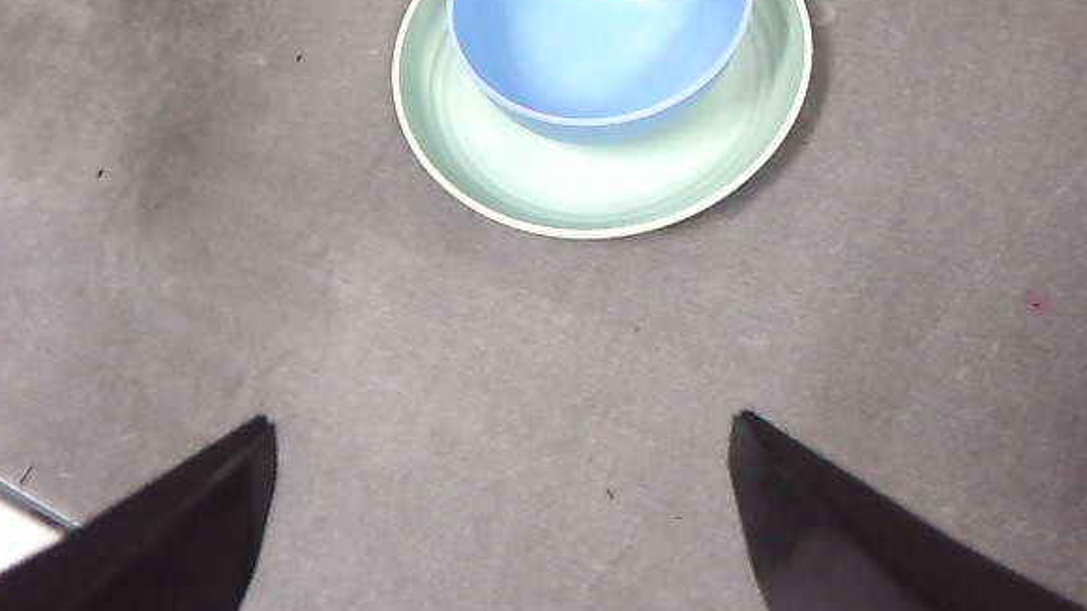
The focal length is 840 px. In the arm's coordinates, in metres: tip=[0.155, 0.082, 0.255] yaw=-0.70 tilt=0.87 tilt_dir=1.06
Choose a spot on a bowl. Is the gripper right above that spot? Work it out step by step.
Bowl: at (596, 6)
Going straight down, the gripper lands at: (630, 593)
Offset right in the picture ≈ 0.001 m
Offset up in the picture ≈ 0.285 m
Picture right, in the arm's axes = (cos(yaw), sin(yaw)) = (cos(-0.70), sin(-0.70)) = (0.765, -0.644)
Picture up, in the arm's axes = (-sin(yaw), cos(yaw)) = (0.644, 0.765)
Move = offset right × picture right + offset up × picture up = 0.001 × (0.765, -0.644) + 0.285 × (0.644, 0.765) = (0.184, 0.217) m
Goal = tip + move = (0.155, 0.082) + (0.184, 0.217) = (0.339, 0.299) m
Distance to move = √(0.184² + 0.217²) = 0.285 m
Lined up (within 0.02 m)? 0.285 ≥ 0.02, so no
